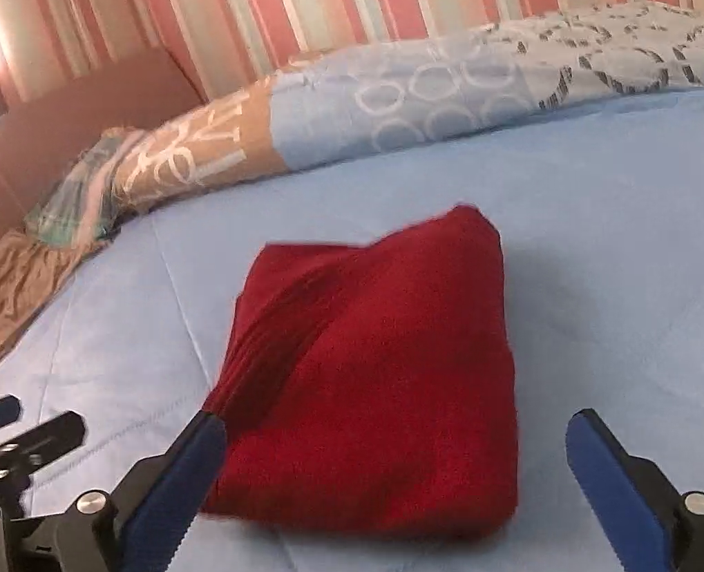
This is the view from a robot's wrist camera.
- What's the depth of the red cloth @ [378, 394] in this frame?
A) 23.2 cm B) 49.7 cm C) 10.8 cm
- A)
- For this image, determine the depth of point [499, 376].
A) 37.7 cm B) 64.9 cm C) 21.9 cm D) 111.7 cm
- C)
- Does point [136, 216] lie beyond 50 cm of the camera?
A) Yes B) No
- A)
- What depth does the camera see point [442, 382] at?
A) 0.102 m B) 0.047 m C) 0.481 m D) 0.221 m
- D)
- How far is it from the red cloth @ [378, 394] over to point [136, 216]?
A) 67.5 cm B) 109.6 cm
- B)
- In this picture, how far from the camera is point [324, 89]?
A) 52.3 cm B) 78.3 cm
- B)
